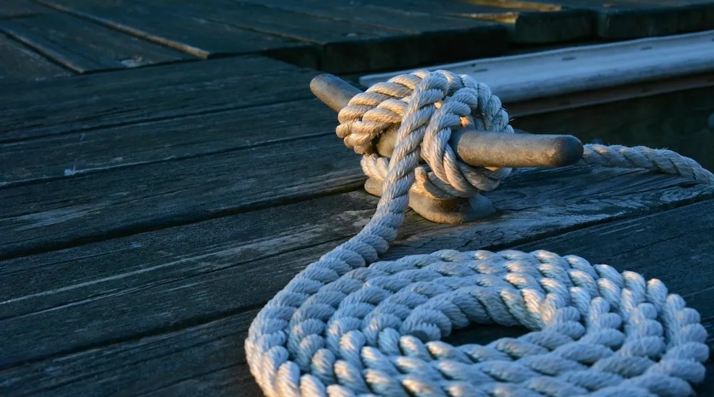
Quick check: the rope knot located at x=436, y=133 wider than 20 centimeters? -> no
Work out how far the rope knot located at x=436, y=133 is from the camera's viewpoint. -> approximately 0.98 meters
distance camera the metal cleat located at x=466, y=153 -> approximately 0.96 meters
